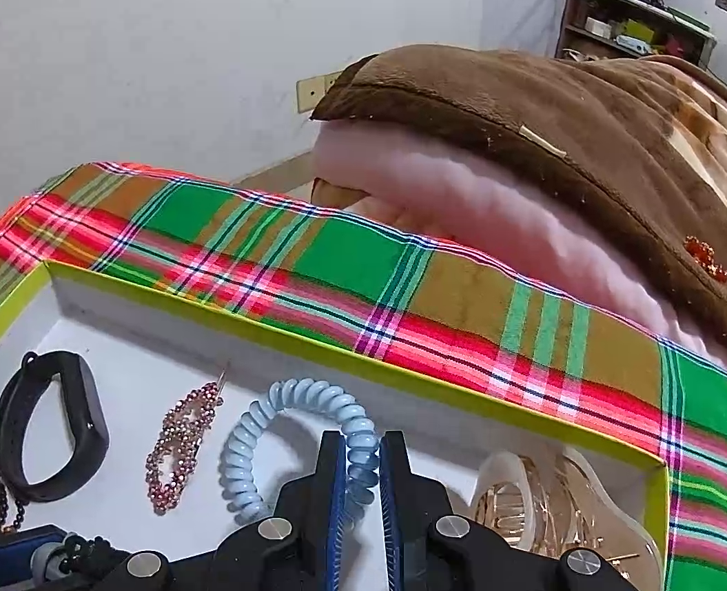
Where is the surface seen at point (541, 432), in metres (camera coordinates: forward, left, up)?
(0.119, -0.056, -0.041)

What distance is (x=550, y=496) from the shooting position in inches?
3.74

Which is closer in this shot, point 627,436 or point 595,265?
point 627,436

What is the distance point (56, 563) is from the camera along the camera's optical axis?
86 mm

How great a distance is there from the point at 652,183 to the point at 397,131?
23.7cm

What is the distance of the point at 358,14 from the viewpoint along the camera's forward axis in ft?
3.139

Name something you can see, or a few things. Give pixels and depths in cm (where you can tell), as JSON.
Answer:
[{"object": "pink rhinestone clip", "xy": [182, 449], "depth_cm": 13.6}, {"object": "small red trinket", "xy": [706, 256], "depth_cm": 28.2}, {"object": "brown blanket", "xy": [637, 152], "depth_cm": 32.1}, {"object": "light blue spiral hair tie", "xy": [244, 456]}, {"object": "black wristband", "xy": [52, 428], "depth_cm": 14.0}]

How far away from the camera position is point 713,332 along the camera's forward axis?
0.230 m

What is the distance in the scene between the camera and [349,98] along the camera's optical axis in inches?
14.19

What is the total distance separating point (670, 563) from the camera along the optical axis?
0.105m

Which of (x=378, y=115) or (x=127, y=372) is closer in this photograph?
(x=127, y=372)

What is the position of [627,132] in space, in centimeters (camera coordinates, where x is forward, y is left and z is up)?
(34.0, -25.9, 16.9)

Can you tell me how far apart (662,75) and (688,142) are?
39.1 centimetres

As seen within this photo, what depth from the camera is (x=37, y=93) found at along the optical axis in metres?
0.542

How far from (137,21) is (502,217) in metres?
0.785

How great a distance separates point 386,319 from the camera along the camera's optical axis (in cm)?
18.5

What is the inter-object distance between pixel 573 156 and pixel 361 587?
31.1 cm
